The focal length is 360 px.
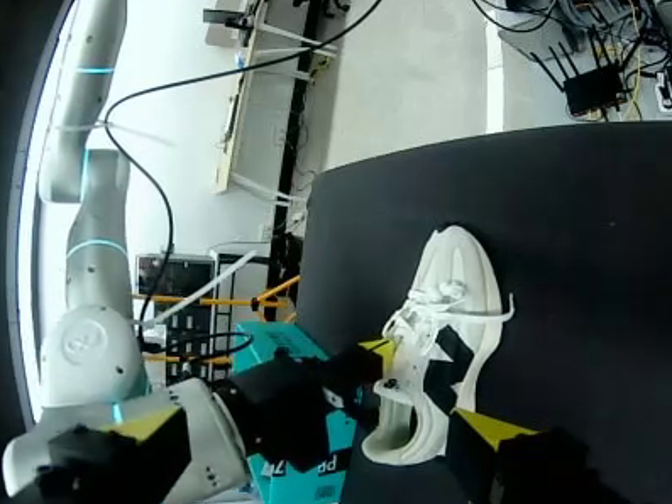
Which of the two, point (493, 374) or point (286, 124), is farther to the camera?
point (286, 124)

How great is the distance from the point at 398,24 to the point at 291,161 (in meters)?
1.84

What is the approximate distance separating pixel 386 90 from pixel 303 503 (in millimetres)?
2123

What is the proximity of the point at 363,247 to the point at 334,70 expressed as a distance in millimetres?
2647

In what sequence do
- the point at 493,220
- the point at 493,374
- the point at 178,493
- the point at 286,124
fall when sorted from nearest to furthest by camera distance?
1. the point at 178,493
2. the point at 493,374
3. the point at 493,220
4. the point at 286,124

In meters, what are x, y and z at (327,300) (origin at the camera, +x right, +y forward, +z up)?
(-0.018, 0.771, -0.104)

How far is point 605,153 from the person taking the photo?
0.26m

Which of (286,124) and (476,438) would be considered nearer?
(476,438)

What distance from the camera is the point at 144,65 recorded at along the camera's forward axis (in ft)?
8.73

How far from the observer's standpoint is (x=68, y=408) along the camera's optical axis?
19.1 centimetres

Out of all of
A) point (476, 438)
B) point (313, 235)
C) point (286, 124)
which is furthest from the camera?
point (286, 124)

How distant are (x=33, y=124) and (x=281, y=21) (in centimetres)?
255.9

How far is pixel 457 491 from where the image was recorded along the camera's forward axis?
0.36 meters

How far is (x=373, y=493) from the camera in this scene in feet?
1.70

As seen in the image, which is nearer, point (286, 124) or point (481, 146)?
point (481, 146)

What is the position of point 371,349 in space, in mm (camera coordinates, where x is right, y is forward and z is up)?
(37, 354, -99)

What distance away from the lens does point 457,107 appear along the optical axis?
1.48 m

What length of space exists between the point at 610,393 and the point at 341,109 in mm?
2664

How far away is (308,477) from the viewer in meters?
0.57

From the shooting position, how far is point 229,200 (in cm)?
319.4

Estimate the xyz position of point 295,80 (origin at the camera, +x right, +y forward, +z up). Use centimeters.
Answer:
(-39.0, 337.2, 178.6)

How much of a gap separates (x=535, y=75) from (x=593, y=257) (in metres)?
1.12

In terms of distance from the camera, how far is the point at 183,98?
2861 mm
